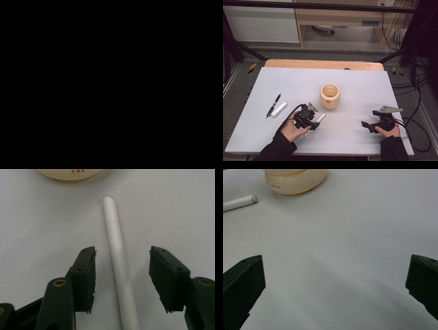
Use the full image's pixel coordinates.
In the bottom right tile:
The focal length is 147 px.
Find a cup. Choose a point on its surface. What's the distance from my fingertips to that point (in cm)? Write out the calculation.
Where the fingertips would meet: at (333, 257), depth ≈ 11.2 cm
Cup: at (295, 180), depth ≈ 20.1 cm
Ahead = object depth − fingertip depth = 20.1 − 11.2 = 8.9 cm
Right of the fingertips ≈ -4.5 cm
Down from the fingertips ≈ -10.1 cm
Straight-line distance = √(ahead² + right² + down²) = √(8.9² + (-4.5)² + (-10.1)²) = 14.2 cm
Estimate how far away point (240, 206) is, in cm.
23.8
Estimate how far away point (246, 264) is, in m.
0.08
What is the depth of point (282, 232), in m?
0.18
